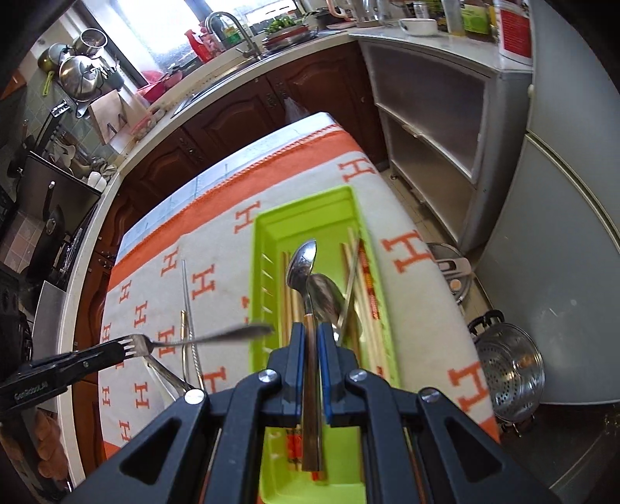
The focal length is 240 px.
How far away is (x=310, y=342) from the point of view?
11.6cm

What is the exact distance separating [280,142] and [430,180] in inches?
23.24

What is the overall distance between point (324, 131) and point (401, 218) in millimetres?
249

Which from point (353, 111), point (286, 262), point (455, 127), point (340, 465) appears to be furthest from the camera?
point (353, 111)

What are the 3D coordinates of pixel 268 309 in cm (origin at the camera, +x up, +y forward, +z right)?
(-4.2, 22.9, -4.2)

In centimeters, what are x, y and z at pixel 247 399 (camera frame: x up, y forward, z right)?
(-4.2, 6.6, -2.0)

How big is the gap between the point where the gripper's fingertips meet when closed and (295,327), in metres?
0.014

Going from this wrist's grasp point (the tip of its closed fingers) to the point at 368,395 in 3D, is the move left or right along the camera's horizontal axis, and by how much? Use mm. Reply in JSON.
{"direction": "right", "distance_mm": 18}

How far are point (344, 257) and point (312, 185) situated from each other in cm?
13.2

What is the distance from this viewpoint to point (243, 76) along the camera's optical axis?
1.963 ft

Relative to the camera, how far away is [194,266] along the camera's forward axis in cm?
33.4

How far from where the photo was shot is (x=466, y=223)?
0.612m

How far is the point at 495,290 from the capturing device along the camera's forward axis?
0.579 meters

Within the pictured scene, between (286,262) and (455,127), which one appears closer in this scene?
(286,262)

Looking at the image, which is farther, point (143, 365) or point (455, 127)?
point (455, 127)

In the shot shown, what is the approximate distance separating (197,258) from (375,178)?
11.23 inches

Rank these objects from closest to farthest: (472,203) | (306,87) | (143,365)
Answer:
(143,365), (472,203), (306,87)

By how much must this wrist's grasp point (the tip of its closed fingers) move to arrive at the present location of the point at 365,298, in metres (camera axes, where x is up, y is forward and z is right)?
(0.007, 0.085, 0.050)

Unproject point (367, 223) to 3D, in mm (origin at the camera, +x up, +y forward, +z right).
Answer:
(49, 258, 64)

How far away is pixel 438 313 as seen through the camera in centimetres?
18.8

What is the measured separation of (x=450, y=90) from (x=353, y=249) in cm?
48.9

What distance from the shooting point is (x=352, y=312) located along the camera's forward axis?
211mm

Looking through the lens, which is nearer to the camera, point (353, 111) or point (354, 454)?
point (354, 454)

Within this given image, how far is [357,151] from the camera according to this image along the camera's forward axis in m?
0.324

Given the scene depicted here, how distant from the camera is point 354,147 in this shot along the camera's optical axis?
0.334 m

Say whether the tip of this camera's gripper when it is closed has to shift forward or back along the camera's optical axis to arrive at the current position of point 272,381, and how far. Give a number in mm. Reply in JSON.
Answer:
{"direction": "back", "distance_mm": 54}

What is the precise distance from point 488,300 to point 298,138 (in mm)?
759
